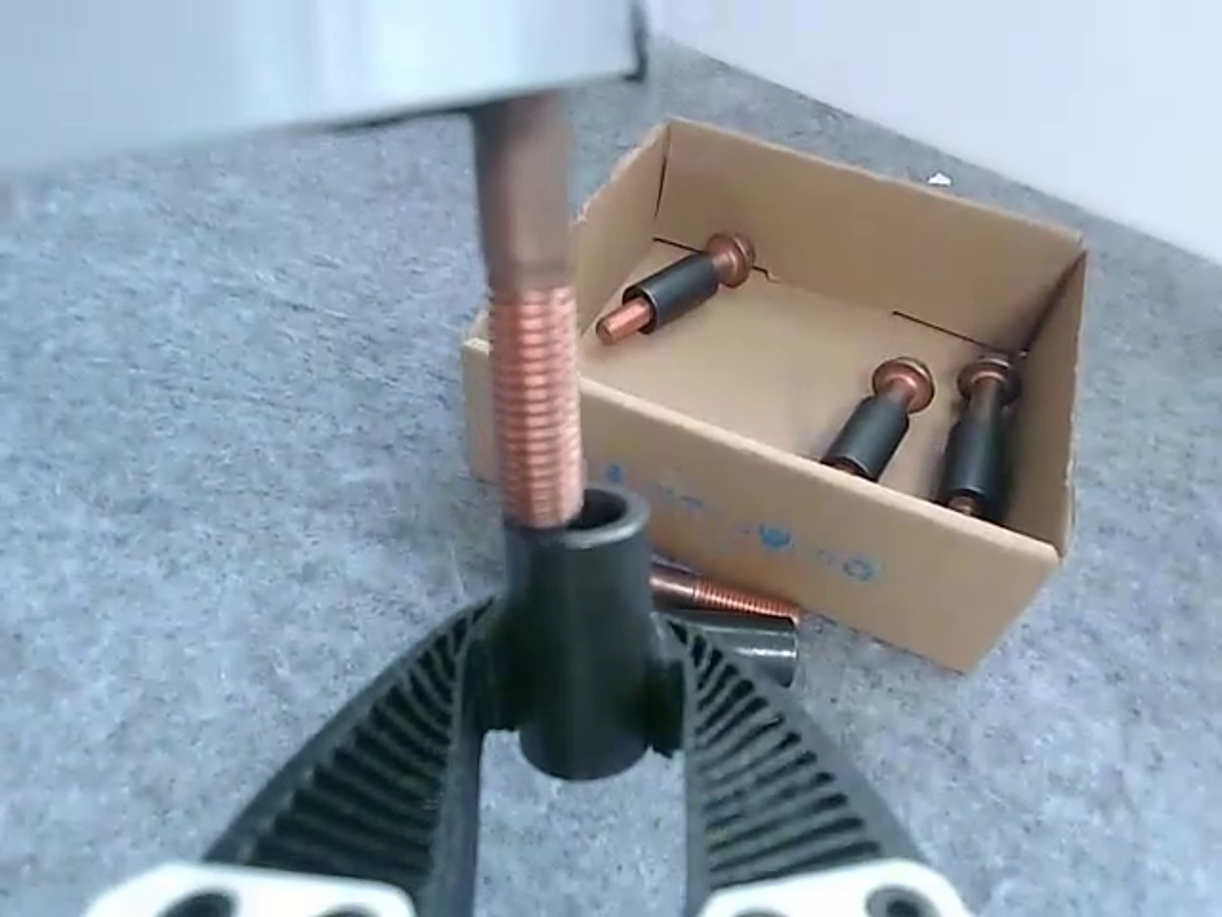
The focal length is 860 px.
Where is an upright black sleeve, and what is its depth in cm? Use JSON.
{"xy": [583, 639], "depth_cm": 10.3}
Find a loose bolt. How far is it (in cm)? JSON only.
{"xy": [736, 598], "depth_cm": 23.0}
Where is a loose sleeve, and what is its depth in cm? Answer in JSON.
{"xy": [781, 656], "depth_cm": 21.8}
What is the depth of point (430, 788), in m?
0.09
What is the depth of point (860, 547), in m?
0.21
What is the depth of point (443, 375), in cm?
28.7
